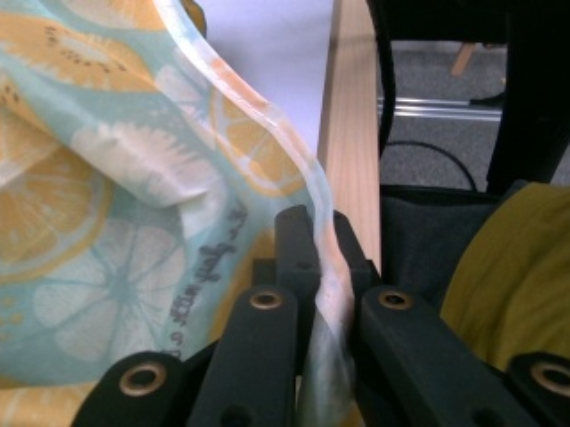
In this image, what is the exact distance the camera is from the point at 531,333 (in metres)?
0.228

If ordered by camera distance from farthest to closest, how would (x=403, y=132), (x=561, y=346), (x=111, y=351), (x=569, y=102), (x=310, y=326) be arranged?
(x=403, y=132) > (x=569, y=102) > (x=561, y=346) > (x=111, y=351) > (x=310, y=326)

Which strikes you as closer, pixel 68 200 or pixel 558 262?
pixel 68 200

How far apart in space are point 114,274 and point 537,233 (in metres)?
0.268

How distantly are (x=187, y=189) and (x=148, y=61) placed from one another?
67 millimetres

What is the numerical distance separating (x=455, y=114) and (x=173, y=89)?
1.229 metres

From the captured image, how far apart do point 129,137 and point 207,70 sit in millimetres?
42

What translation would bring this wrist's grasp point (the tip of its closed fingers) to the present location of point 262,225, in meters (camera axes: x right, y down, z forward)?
(-0.013, -0.004, 0.013)

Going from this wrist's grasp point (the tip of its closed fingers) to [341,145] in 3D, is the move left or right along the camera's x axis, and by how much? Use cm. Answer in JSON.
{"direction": "right", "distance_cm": 2.6}

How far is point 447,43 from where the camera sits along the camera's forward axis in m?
1.423

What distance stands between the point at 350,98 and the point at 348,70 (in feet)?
0.093

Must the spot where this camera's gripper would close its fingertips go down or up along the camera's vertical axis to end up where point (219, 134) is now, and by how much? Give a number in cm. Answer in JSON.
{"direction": "up", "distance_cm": 3.9}

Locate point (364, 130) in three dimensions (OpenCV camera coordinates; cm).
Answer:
(4.5, -4.8, 22.4)

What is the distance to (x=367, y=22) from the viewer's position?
0.291 m

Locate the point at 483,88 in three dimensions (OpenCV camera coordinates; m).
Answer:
(0.649, -0.412, 1.285)

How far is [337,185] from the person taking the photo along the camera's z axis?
19.9 centimetres

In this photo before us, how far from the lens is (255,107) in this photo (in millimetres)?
143

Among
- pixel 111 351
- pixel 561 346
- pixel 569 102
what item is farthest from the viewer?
pixel 569 102

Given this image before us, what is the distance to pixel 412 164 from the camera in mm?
1107

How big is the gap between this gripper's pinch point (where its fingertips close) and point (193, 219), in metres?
0.043

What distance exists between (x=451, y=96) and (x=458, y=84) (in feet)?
0.252

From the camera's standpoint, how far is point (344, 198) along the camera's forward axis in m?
0.195

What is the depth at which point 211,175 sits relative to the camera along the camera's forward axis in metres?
0.141

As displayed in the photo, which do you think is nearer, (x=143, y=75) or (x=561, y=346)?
(x=143, y=75)

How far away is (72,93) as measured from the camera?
150mm

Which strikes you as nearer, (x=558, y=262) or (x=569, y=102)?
(x=558, y=262)

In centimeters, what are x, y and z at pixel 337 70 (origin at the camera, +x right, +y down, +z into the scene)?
(3.4, -9.4, 25.5)
